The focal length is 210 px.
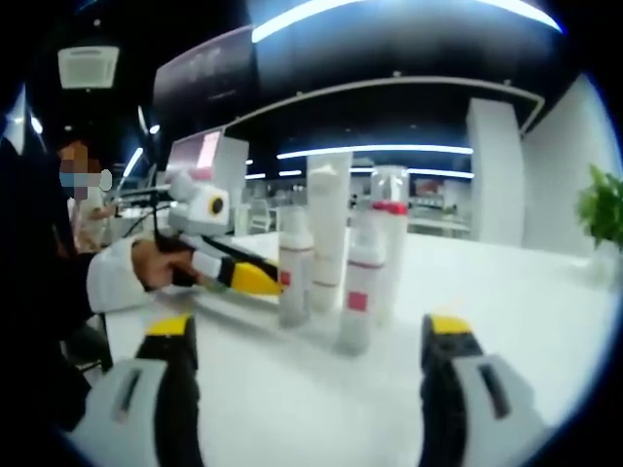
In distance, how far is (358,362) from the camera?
0.485 ft

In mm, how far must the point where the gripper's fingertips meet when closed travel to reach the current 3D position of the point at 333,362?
63

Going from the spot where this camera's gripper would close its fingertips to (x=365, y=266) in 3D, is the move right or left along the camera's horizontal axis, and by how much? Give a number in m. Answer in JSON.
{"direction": "right", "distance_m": 0.029}

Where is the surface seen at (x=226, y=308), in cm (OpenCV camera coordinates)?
(-10.5, 9.8, 22.7)

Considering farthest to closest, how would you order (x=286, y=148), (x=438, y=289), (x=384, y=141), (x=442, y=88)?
1. (x=286, y=148)
2. (x=384, y=141)
3. (x=442, y=88)
4. (x=438, y=289)

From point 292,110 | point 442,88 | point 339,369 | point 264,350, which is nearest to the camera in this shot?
point 339,369

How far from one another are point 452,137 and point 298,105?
3.27 meters

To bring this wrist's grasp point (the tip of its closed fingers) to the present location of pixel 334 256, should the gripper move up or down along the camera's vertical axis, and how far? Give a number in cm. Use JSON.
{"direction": "up", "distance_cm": 2.7}

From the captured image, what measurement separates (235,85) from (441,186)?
544.4 centimetres

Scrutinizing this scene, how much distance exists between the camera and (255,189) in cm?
532.1

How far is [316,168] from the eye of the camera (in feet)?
0.76

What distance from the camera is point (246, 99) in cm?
312.5

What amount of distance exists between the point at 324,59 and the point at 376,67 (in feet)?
2.27

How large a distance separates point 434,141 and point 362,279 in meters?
4.91

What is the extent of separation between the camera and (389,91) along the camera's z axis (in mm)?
2492

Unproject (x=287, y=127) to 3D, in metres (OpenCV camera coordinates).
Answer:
(-0.538, -2.487, 4.463)

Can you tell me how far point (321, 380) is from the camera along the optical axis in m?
0.13

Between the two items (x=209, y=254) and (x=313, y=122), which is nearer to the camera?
(x=209, y=254)

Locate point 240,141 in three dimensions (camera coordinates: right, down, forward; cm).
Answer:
(-170.5, -221.1, 450.0)

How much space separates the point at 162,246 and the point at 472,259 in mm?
741

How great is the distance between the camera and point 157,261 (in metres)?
0.20

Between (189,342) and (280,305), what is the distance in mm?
132

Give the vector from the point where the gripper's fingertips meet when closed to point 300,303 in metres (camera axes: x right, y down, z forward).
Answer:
(-0.021, 0.018, 0.072)

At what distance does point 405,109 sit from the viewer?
2.86 metres

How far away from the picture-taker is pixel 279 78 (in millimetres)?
2470

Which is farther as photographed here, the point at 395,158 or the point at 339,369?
the point at 395,158

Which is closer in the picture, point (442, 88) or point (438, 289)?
point (438, 289)
